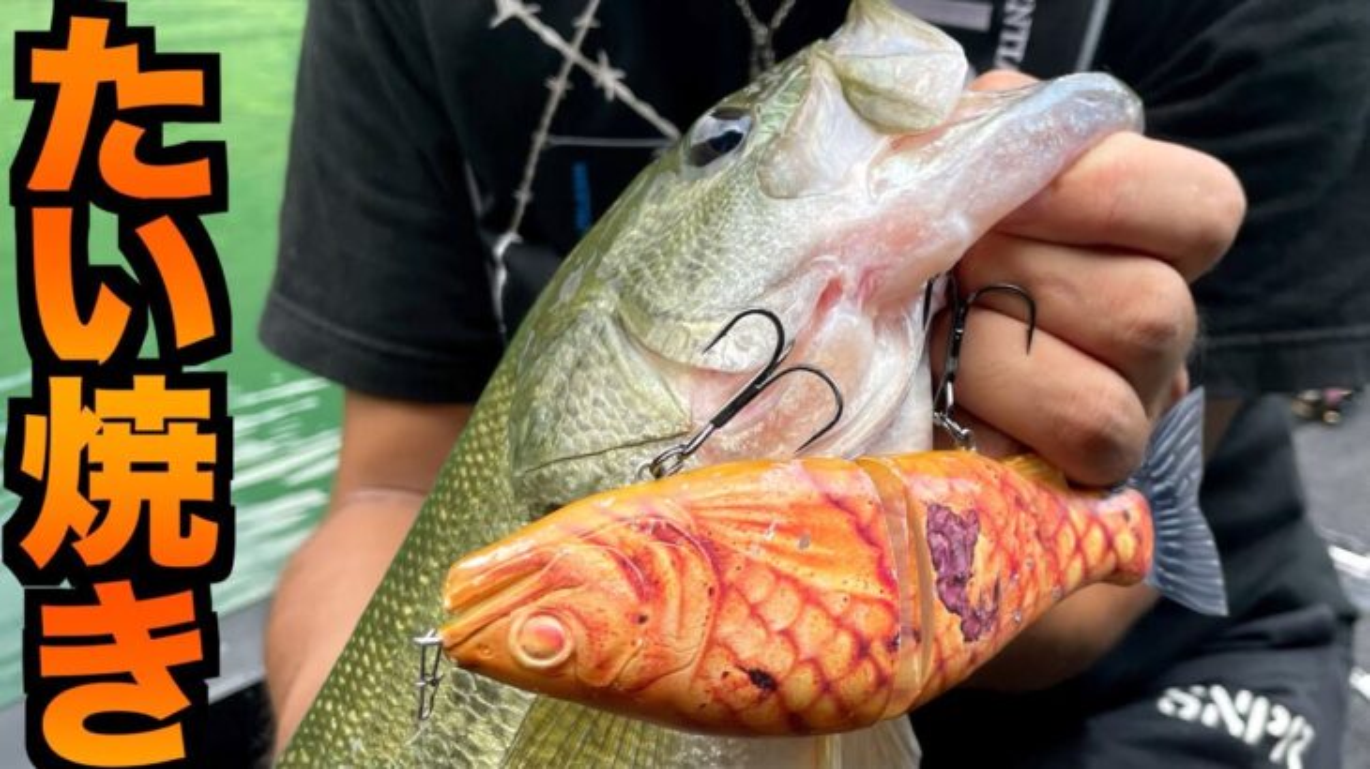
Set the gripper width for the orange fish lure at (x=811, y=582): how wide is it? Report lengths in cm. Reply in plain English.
The estimated width of the orange fish lure at (x=811, y=582) is 6.2 centimeters.

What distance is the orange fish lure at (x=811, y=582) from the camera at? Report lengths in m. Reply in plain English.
The orange fish lure at (x=811, y=582) sits 0.436 meters from the camera.

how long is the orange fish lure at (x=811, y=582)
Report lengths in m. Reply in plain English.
The estimated length of the orange fish lure at (x=811, y=582) is 0.180 meters.

